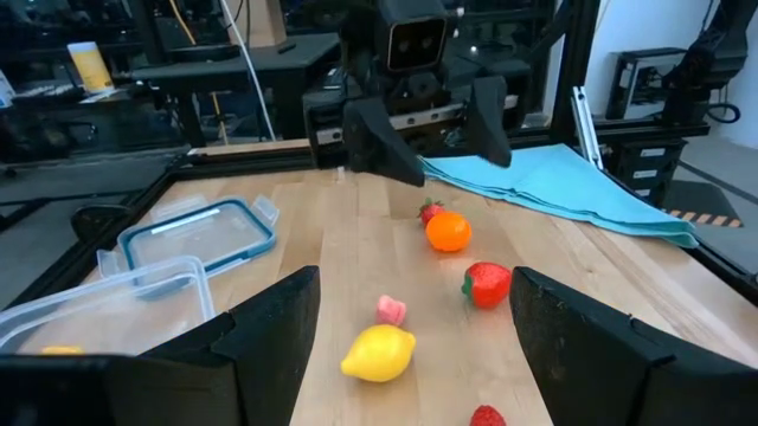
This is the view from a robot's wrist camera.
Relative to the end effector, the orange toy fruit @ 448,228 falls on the right.
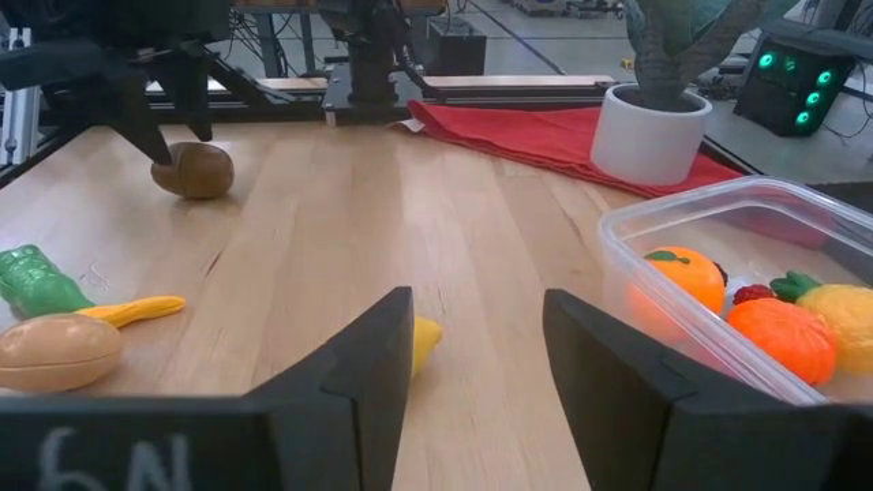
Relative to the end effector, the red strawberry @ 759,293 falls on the right.
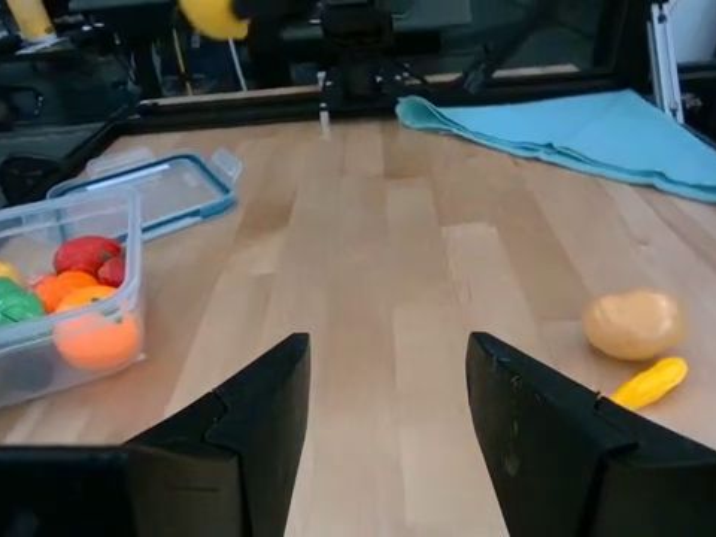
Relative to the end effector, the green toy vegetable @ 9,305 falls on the left.
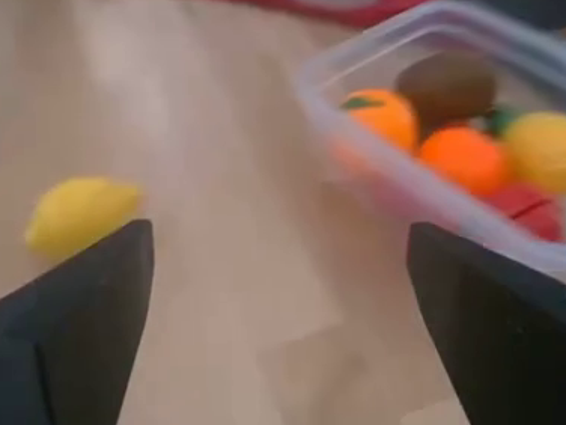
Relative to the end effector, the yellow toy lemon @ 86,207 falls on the left.
